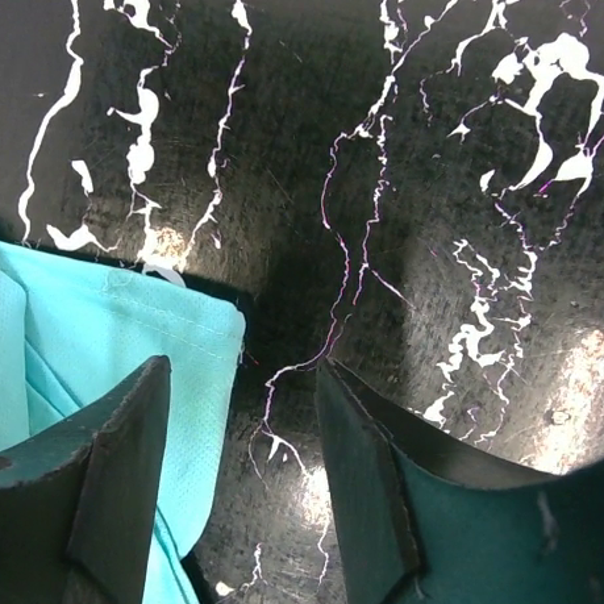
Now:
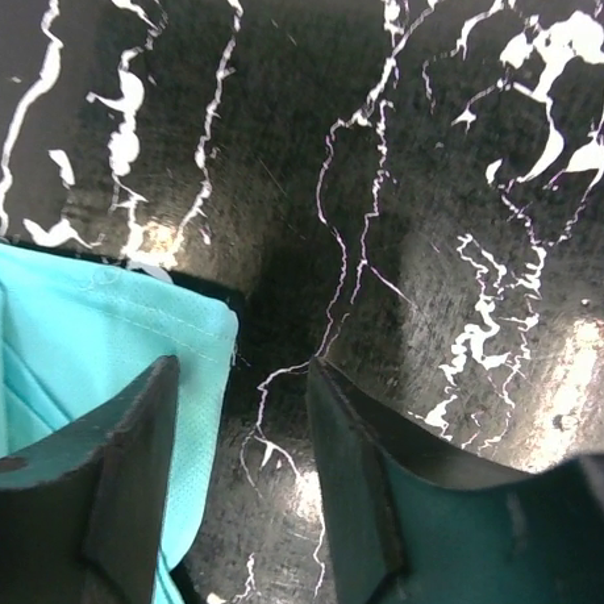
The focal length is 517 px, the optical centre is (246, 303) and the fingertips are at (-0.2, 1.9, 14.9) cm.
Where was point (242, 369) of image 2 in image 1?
[250, 367]
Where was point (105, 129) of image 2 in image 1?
[123, 141]
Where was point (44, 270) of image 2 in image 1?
[62, 273]
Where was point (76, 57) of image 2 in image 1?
[97, 74]
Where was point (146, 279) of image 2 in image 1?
[158, 282]
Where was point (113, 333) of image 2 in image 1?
[125, 334]
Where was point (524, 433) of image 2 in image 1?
[517, 428]
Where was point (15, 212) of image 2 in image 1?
[37, 218]
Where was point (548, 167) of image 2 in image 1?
[538, 177]
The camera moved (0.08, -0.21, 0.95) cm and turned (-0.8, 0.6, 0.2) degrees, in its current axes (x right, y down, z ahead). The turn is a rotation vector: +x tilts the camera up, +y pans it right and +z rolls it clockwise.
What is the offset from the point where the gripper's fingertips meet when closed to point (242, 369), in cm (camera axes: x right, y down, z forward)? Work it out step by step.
In image 1: (250, 367)
Lens distortion: small
With the camera's turn undone = (250, 367) rotated by (0.8, -0.6, -0.2) degrees = (245, 360)
Parallax in y = 360 - 369 = -9 px, too small to triangulate
Depth ≈ 15.7 cm
Right of the camera = (x - centre x) × depth / focal length = (242 - 246) × 15.7 / 517 = -0.1 cm
Down from the camera = (y - centre y) × depth / focal length = (369 - 303) × 15.7 / 517 = 2.0 cm
From the fingertips = (right, down, depth) - fingertips = (-0.1, 2.0, 15.7) - (-0.2, 1.9, 14.9) = (0.1, 0.1, 0.8) cm
If I closed now, would that point be between the fingertips? yes
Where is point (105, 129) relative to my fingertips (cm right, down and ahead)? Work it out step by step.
In image 1: (123, 141)
Lens distortion: small
With the camera's turn undone = (123, 141) rotated by (0.8, -0.6, -0.2) degrees = (116, 133)
Parallax in x = 116 - 105 = 11 px
Pixels from centre = 116 - 246 = -130 px
Depth = (focal length × move right - pixels from centre × move ahead) / parallax = (517 × 0.08 - (-130) × 0.95) / 11 = (41.36 - (-123.5)) / 11 = 164.86 / 11 = 15.0 cm
Right of the camera = (x - centre x) × depth / focal length = (105 - 246) × 15.0 / 517 = -4.1 cm
Down from the camera = (y - centre y) × depth / focal length = (129 - 303) × 15.0 / 517 = -5.0 cm
From the fingertips = (right, down, depth) - fingertips = (-4.1, -5.0, 15.0) - (-0.2, 1.9, 14.9) = (-3.9, -6.9, 0.1) cm
If I closed now, would that point be between the fingertips? no
